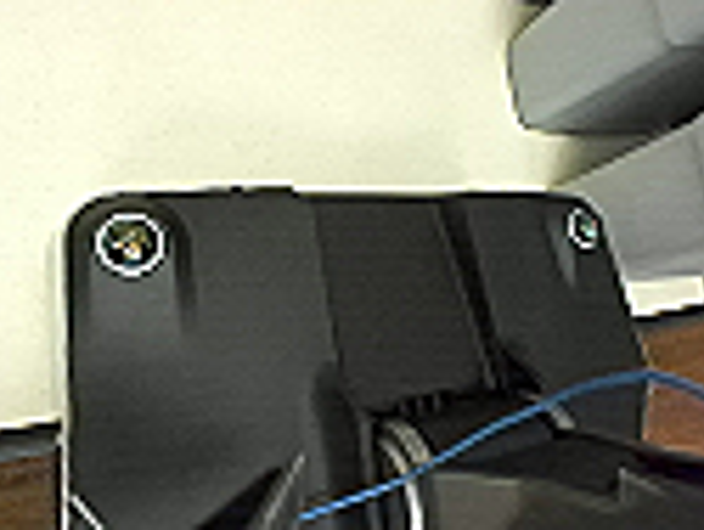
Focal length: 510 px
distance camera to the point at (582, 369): 60.0 cm
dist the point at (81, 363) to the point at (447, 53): 86.9 cm
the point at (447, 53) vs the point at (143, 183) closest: The point at (143, 183)
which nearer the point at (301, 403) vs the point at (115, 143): The point at (301, 403)
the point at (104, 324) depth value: 43.7 cm
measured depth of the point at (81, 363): 42.5 cm
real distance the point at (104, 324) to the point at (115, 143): 39.1 cm
